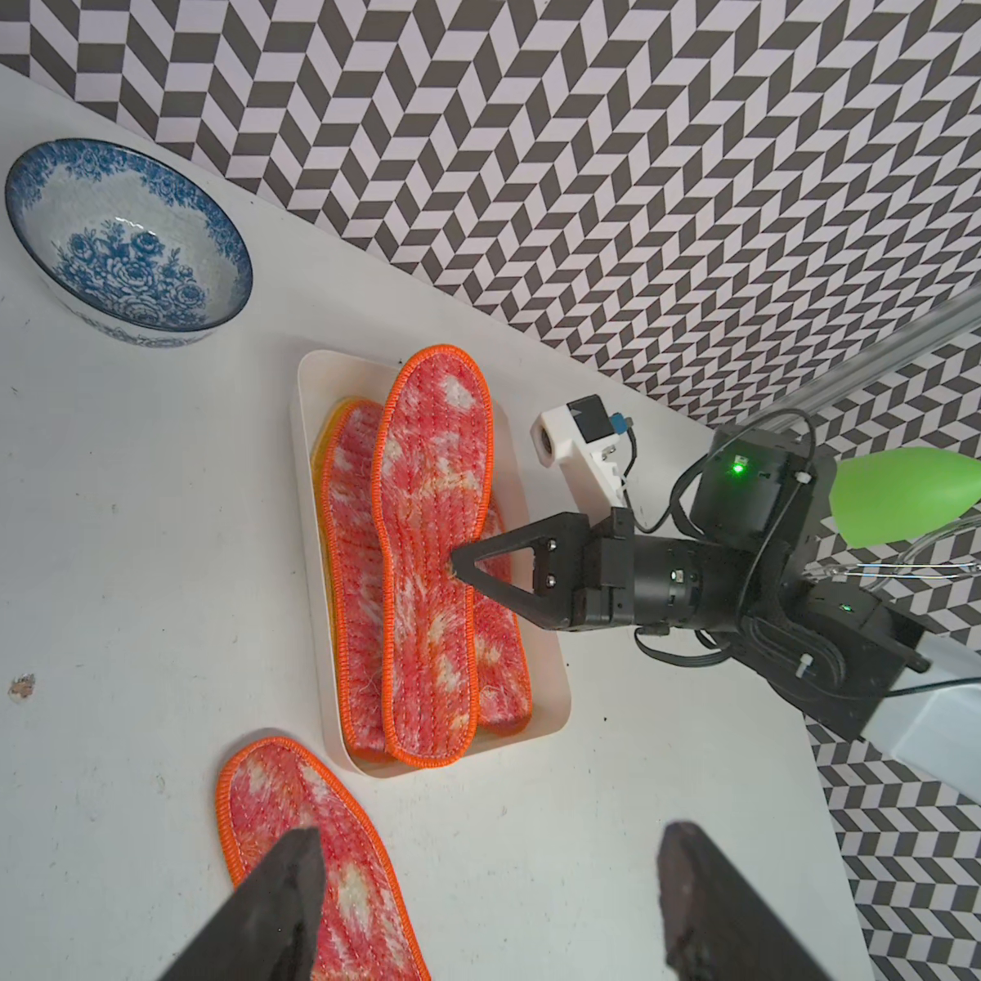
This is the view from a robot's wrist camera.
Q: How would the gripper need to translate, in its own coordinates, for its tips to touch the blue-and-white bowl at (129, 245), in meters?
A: 0.220 metres left, 0.074 metres up, 0.346 metres forward
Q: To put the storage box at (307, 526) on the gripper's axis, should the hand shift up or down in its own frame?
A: Down
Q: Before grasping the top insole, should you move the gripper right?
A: No
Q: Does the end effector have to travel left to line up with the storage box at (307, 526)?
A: Yes
